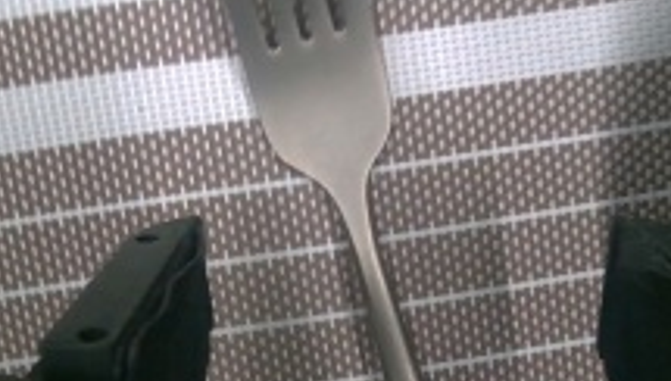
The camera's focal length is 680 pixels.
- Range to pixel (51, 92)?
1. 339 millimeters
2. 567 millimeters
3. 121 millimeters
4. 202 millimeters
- 3.
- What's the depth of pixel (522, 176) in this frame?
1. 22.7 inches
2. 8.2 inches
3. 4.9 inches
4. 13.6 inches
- 3.
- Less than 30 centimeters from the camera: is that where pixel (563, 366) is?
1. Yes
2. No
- 1.
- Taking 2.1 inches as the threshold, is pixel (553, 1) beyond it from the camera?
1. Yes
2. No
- 1.
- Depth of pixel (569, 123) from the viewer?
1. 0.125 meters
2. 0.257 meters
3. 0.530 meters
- 1.
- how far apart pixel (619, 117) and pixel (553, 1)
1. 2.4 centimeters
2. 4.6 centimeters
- 1.
